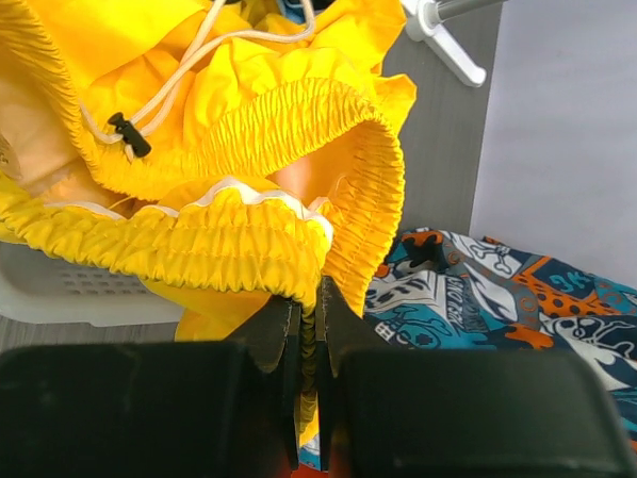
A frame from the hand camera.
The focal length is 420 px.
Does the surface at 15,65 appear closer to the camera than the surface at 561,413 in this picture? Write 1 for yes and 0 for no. 0
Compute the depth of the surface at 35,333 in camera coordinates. 322 millimetres
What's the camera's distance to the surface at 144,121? 220 millimetres
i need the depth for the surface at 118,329 362 millimetres
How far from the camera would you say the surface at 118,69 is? 222 millimetres
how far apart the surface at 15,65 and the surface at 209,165 90 millimetres
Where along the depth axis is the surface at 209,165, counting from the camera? 221 millimetres
